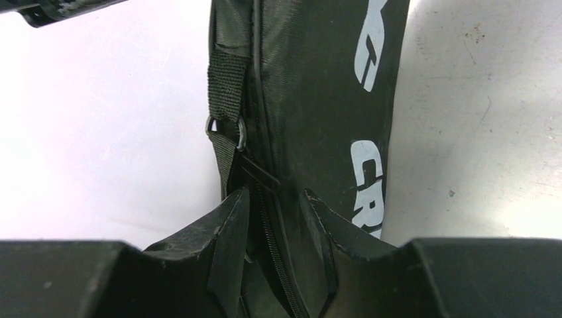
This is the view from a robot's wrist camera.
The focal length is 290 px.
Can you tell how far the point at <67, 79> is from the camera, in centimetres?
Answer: 52.1 centimetres
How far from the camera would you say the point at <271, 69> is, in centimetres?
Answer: 12.7 centimetres
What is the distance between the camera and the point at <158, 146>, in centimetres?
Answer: 62.9 centimetres
